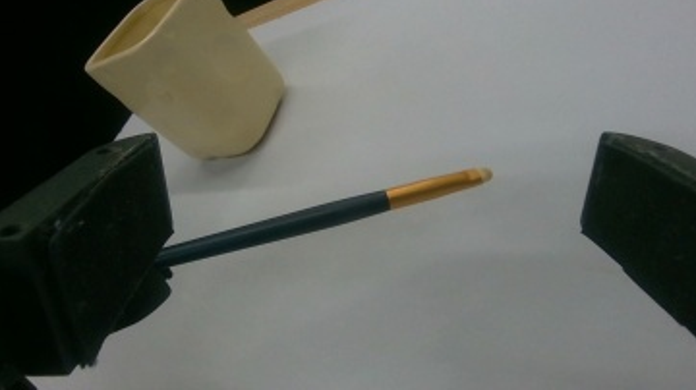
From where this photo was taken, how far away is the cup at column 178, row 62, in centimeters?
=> 26.1cm
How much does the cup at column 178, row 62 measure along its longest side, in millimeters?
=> 141mm
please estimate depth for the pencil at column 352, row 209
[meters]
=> 0.131m
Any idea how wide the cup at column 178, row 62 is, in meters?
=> 0.098m
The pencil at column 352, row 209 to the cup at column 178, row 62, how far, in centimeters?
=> 18.4cm
